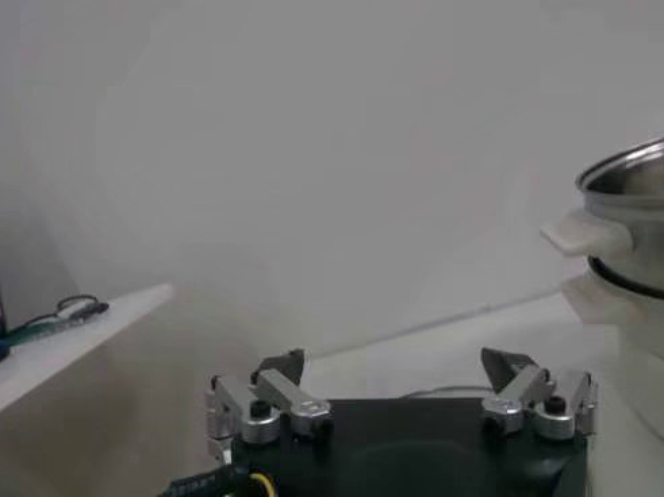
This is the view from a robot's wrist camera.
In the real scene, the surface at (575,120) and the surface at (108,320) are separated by 679 mm, point to point.
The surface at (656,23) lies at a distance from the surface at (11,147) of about 993 mm.
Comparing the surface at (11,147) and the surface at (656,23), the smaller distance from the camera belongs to the surface at (656,23).
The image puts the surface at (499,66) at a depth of 610 mm.
